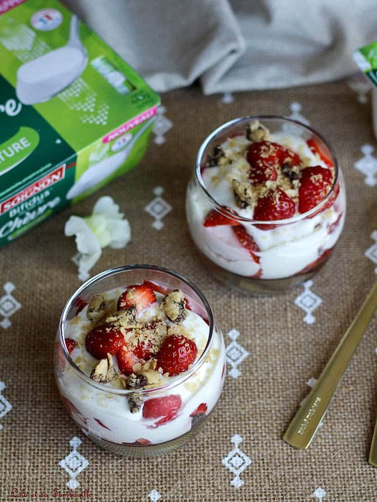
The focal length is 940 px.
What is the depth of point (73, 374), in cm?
45.1
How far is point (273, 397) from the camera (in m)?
0.51
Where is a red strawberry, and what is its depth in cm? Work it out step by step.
Position in the image: (313, 186)
Endpoints: (301, 212), (323, 167)
Size in the image = √((323 - 301)² + (212 - 167)²) = 50 px
Actual size ≈ 2.7 cm
Distance from the camera = focal length · actual size / size in the image = 940 · 2.7 / 50 = 50.8 cm
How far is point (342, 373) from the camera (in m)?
0.51
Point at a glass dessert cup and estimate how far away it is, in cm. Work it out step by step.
Position in the image: (114, 400)
Endpoints: (131, 265), (147, 455)
Size in the image = √((147 - 131)² + (455 - 265)²) = 191 px
Actual size ≈ 9.2 cm
Distance from the camera = focal length · actual size / size in the image = 940 · 9.2 / 191 = 45.3 cm
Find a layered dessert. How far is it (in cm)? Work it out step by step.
Position in the image: (140, 365)
Endpoints: (61, 395), (220, 334)
Size in the image = √((220 - 61)² + (395 - 334)²) = 170 px
Actual size ≈ 8.1 cm
Distance from the camera = focal length · actual size / size in the image = 940 · 8.1 / 170 = 44.8 cm
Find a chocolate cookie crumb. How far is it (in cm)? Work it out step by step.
Position in the image: (175, 306)
Endpoints: (172, 291), (178, 323)
Size in the image = √((178 - 172)² + (323 - 291)²) = 33 px
Actual size ≈ 1.6 cm
Distance from the camera = focal length · actual size / size in the image = 940 · 1.6 / 33 = 45.6 cm
